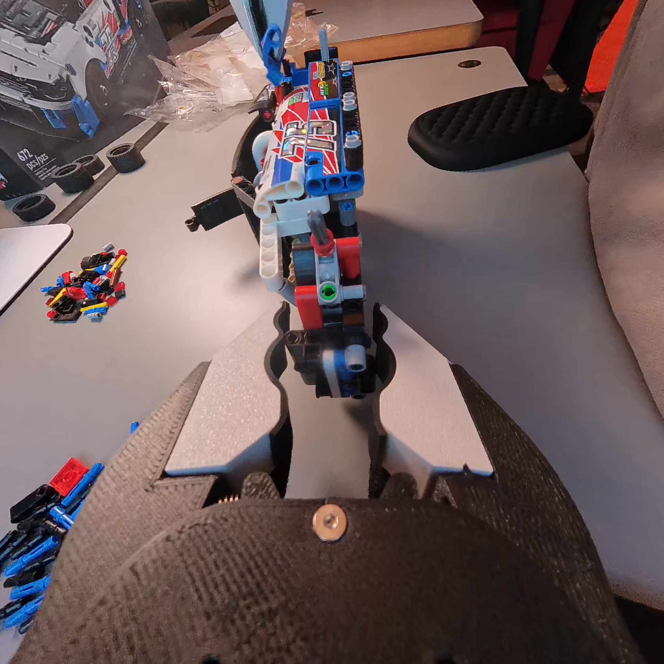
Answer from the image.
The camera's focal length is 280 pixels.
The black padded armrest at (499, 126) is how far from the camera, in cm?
29.9

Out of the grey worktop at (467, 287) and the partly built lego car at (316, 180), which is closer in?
partly built lego car

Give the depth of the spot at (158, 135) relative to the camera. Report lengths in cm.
47.7

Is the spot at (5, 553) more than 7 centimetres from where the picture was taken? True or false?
True.

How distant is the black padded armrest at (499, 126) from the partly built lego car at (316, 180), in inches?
12.3

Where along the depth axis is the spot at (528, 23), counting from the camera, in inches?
27.8

